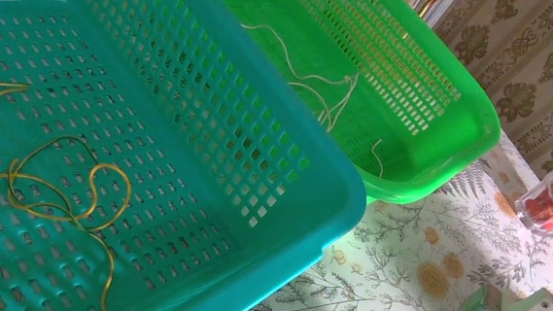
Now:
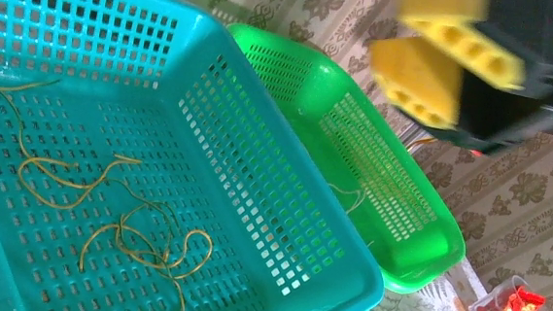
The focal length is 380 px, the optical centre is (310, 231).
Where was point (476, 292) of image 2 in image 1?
[525, 182]
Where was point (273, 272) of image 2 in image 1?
[235, 200]
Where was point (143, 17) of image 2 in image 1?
out of view
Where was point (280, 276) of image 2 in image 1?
[243, 204]
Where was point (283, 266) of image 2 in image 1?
[243, 191]
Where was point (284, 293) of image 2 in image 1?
[251, 224]
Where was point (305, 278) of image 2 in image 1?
[271, 202]
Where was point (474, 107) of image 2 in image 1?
out of view
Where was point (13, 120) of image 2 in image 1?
out of view
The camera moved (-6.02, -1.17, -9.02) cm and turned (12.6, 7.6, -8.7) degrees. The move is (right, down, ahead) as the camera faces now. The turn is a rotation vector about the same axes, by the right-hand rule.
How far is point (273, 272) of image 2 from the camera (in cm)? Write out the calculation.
Same point in image 1: (235, 200)
Lens distortion: small
Without the rotation = (235, 200) rotated by (-12.6, -7.6, 8.7) degrees = (180, 269)
Parallax in x = 180 - 273 = -93 px
Pixels from centre = 180 - 310 = -130 px
Depth = (focal length × move right - pixels from centre × move ahead) / parallax = (380 × (-6.02) - (-130) × (-9.02)) / (-93) = (-2287.6 - 1172.6) / (-93) = -3460.2 / (-93) = 37.2 cm
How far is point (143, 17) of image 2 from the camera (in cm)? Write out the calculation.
Same point in image 1: out of view, so can't triangulate
Depth by eye ≈ 35.7 cm
